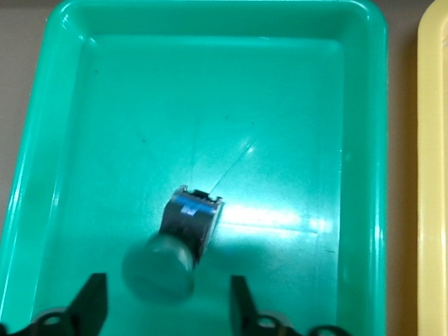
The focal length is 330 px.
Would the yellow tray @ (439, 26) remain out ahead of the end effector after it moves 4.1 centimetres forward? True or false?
true
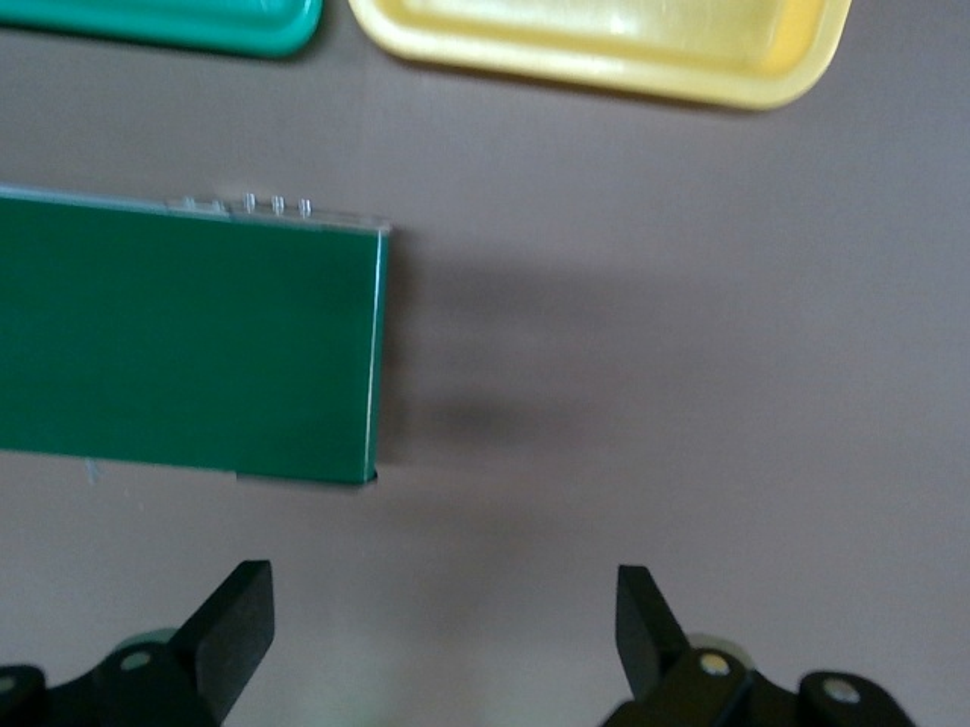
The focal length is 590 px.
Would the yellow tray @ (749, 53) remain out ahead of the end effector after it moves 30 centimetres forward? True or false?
false
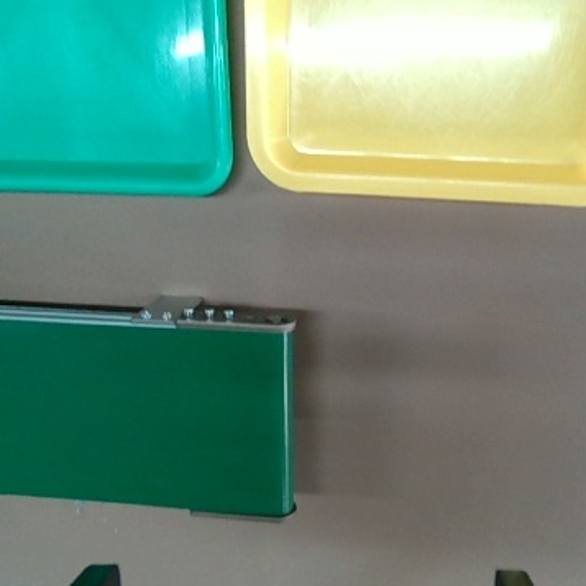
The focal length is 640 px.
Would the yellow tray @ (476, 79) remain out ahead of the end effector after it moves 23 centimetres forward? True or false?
true
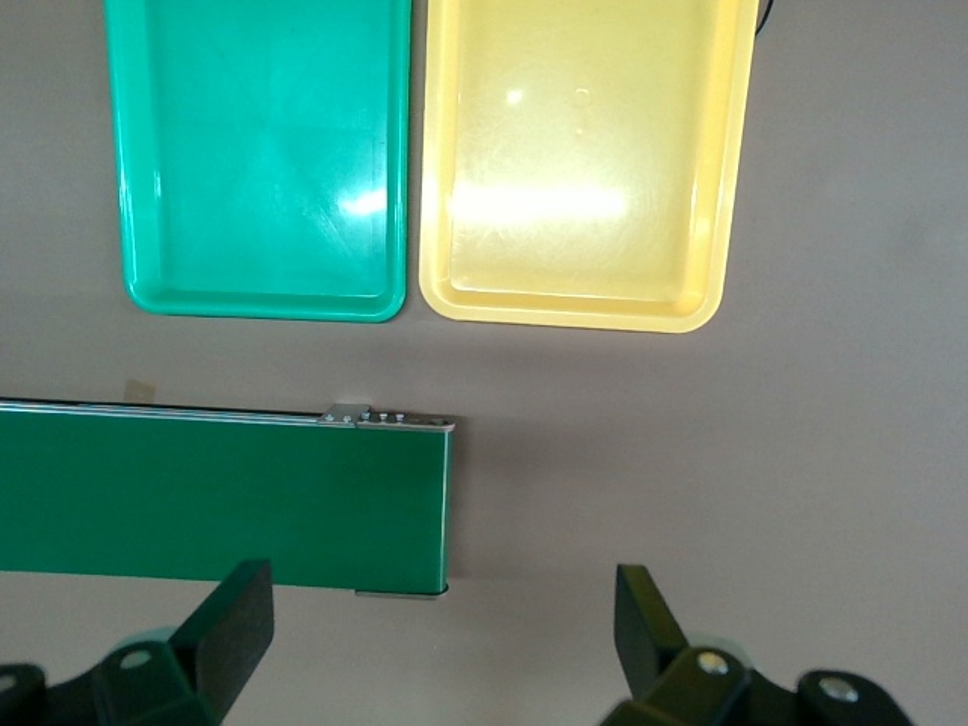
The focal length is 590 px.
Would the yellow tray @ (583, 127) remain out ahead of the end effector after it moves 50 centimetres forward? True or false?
false
